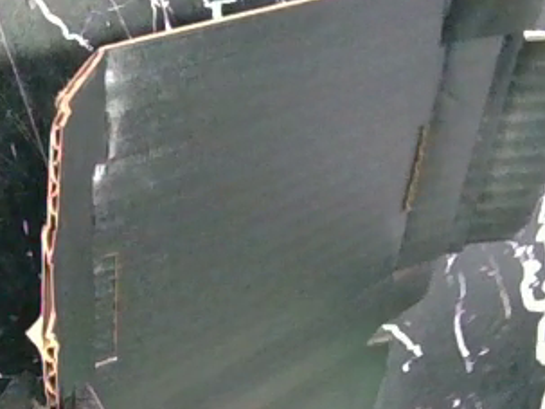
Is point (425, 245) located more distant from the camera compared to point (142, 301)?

Yep

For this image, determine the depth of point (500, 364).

~39.2 centimetres

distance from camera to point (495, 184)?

~28.8 centimetres

